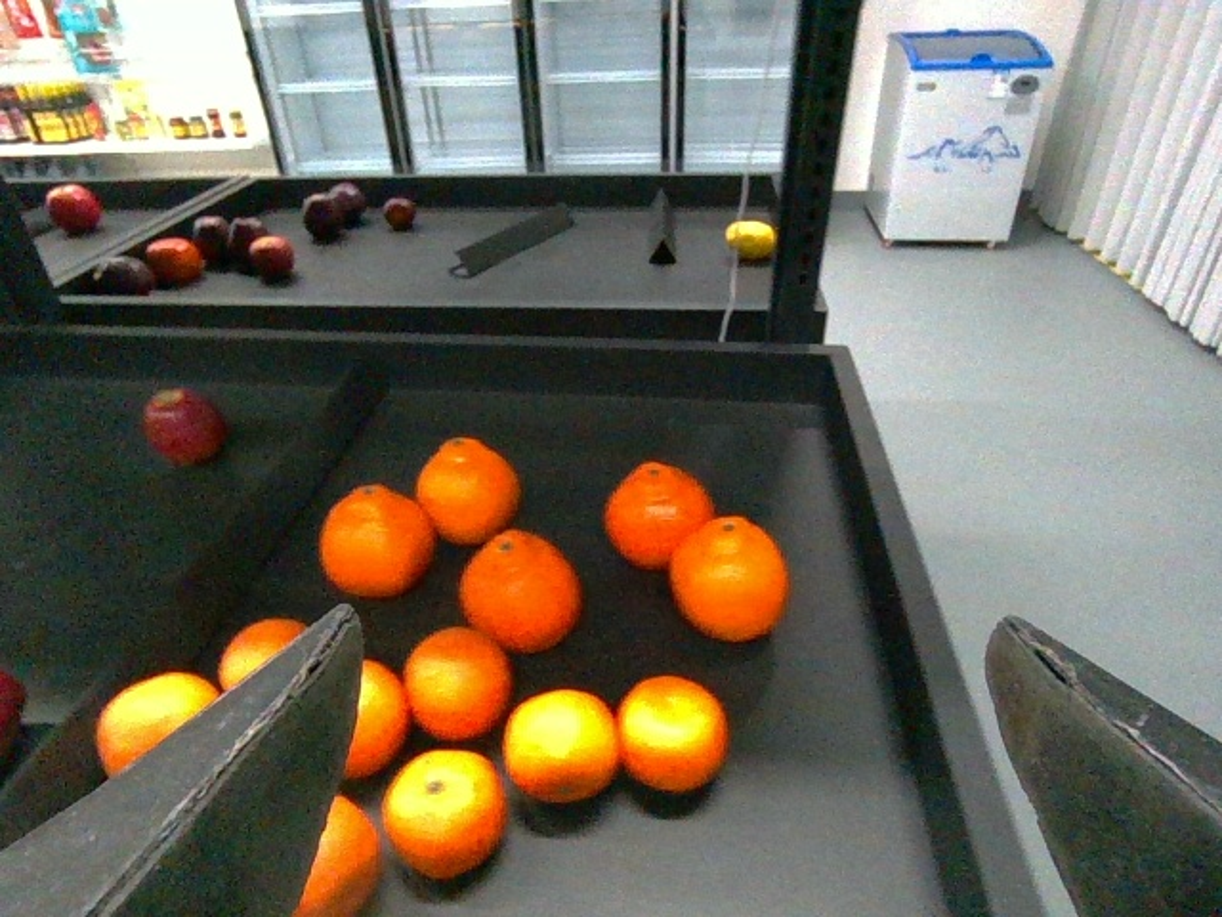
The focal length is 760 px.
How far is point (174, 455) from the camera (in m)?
0.840
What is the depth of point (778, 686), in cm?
57.8
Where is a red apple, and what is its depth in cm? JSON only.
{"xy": [184, 425], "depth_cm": 83.8}
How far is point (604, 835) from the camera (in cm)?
48.1
